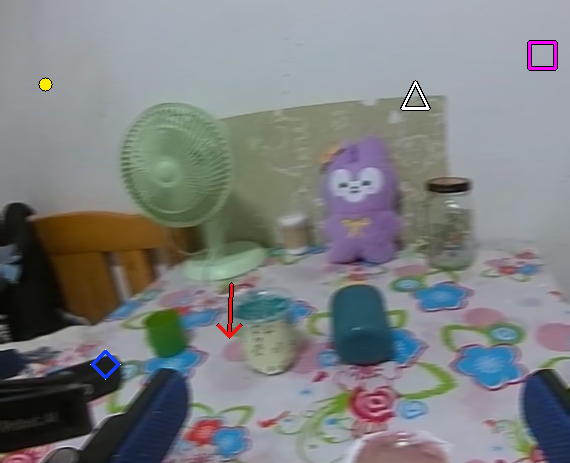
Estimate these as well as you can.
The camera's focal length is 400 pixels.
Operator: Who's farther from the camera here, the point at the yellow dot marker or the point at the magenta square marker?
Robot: point at the yellow dot marker
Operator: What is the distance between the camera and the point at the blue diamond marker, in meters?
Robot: 0.187
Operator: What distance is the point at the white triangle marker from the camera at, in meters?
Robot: 0.689
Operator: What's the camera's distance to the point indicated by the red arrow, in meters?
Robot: 0.522
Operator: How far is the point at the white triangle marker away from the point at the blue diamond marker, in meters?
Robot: 0.681
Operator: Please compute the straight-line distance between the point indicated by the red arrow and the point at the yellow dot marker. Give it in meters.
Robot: 0.991
